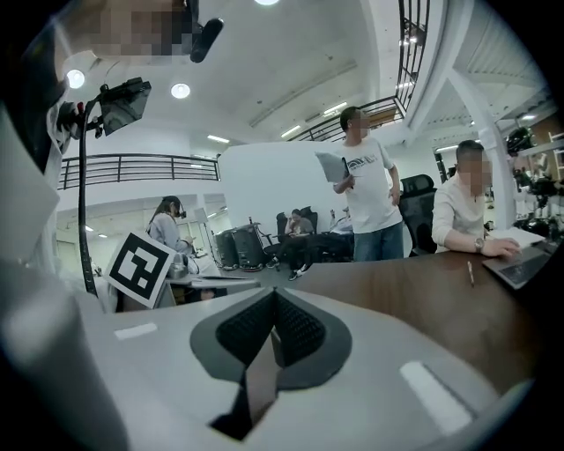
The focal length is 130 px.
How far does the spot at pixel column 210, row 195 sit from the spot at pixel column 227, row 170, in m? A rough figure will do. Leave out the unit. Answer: 1.03
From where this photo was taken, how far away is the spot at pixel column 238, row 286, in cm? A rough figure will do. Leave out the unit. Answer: 17
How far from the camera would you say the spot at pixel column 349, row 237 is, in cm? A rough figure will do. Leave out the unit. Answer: 183
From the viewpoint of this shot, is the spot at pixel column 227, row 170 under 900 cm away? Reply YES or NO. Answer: YES.
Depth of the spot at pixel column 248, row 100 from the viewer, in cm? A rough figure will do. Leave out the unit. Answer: 418
